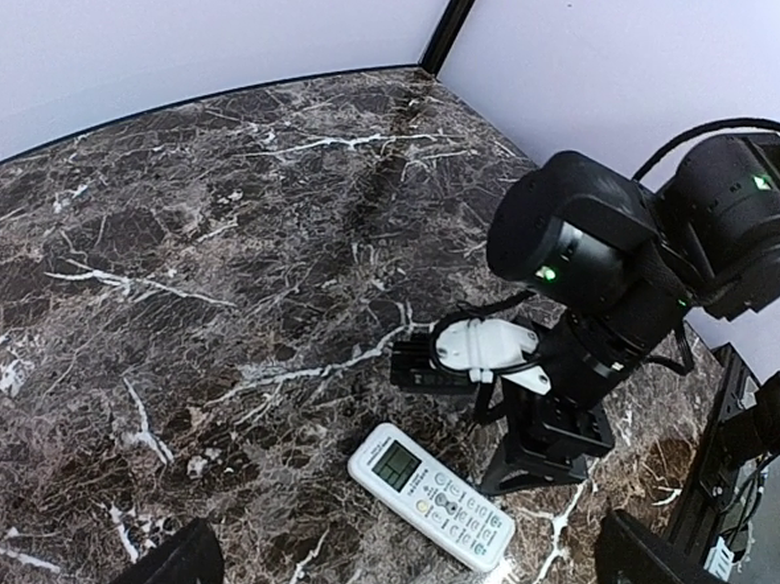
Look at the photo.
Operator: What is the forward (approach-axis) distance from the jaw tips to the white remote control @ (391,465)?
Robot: 6.6 in
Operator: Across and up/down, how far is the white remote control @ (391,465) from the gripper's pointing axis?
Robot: left by 0.3 in, down by 5.4 in
